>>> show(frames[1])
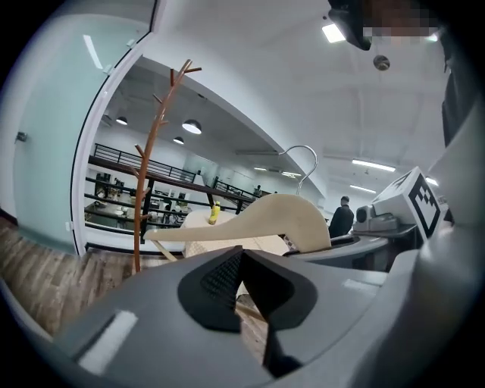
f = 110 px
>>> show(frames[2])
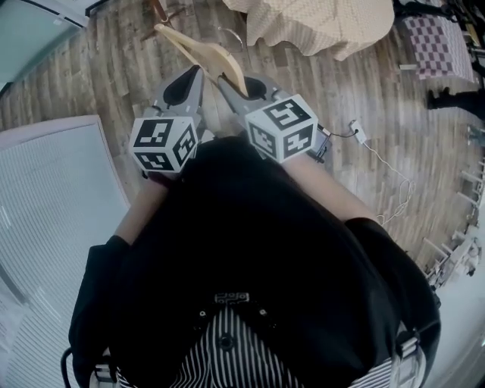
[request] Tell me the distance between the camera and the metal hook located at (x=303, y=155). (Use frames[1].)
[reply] 3.07 m
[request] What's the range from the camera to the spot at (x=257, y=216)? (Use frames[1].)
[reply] 0.13 m
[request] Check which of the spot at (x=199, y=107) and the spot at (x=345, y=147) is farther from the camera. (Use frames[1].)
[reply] the spot at (x=199, y=107)
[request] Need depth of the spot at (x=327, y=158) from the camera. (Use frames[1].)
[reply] 4.13 m
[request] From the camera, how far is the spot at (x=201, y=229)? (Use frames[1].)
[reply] 0.15 m
